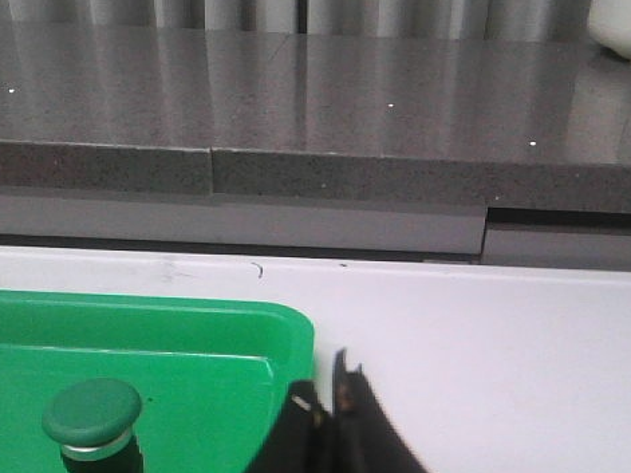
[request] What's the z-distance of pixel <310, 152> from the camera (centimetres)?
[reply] I'd estimate 52 cm.
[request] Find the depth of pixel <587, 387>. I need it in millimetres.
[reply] Roughly 412 mm.
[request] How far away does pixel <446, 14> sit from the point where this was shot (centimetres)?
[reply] Around 103 cm.
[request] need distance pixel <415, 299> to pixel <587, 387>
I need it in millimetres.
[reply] Just about 139 mm.
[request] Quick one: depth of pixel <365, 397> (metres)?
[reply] 0.10 m from the camera.
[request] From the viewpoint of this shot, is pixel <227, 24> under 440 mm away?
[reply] no
